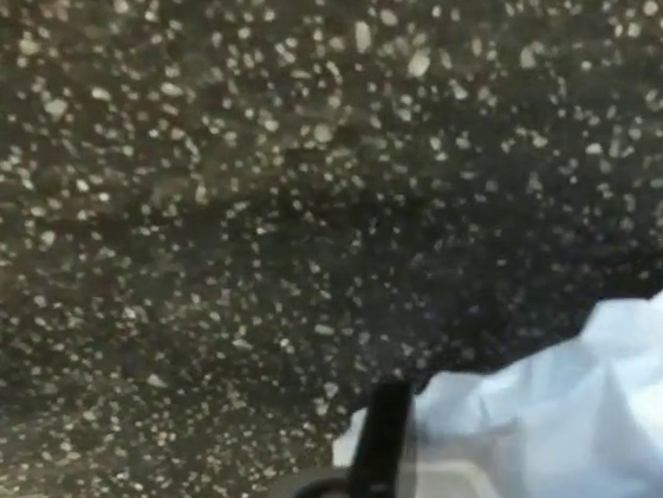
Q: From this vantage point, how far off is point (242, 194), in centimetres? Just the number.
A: 16.7
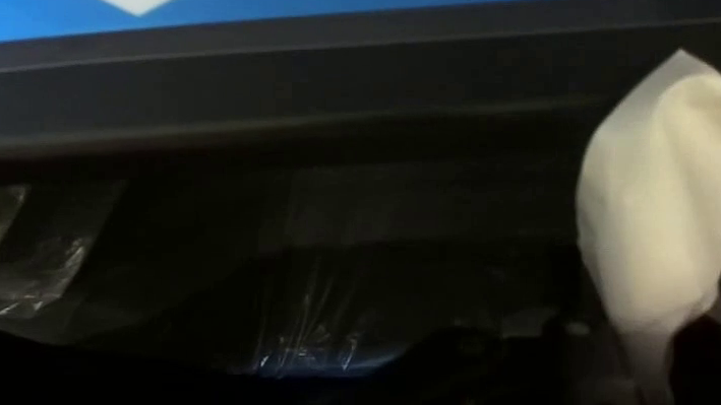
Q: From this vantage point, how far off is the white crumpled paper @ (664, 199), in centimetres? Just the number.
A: 11.8
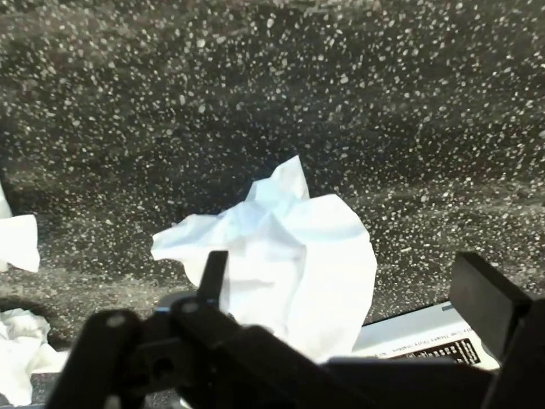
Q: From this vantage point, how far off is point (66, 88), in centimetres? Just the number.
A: 19.3
